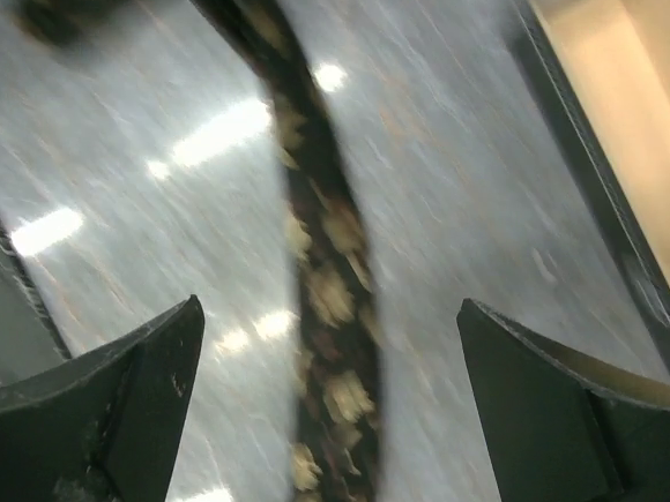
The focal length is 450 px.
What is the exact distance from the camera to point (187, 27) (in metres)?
0.298

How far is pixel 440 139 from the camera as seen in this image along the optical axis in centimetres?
28.6

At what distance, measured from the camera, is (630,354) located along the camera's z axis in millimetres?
291

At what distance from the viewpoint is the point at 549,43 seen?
0.739ft

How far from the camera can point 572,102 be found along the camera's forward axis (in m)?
0.232

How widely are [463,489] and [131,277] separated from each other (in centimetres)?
29.1

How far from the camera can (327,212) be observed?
0.305 meters

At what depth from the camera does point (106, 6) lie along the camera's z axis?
0.304 m

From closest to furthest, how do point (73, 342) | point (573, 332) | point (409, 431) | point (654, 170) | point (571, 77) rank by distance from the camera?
point (571, 77) < point (654, 170) < point (573, 332) < point (409, 431) < point (73, 342)

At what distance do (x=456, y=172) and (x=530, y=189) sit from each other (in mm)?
47

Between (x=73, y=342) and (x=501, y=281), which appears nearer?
(x=501, y=281)

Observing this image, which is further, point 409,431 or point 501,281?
point 409,431

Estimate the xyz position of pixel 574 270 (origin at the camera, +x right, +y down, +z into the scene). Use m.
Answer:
(0.154, 0.013, 0.287)

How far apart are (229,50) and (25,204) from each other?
197mm

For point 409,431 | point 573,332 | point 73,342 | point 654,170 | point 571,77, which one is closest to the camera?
point 571,77

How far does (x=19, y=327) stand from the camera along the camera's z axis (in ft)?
1.181

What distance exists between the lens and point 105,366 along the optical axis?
9.1cm

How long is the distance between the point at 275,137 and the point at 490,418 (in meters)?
0.232

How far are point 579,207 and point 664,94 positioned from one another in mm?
77

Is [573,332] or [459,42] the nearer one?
[459,42]

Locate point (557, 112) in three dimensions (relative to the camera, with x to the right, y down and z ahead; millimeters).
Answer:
(132, -82, 265)

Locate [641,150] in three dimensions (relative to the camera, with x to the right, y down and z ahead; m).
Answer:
(0.182, -0.060, 0.264)

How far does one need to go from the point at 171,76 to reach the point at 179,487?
31.7cm
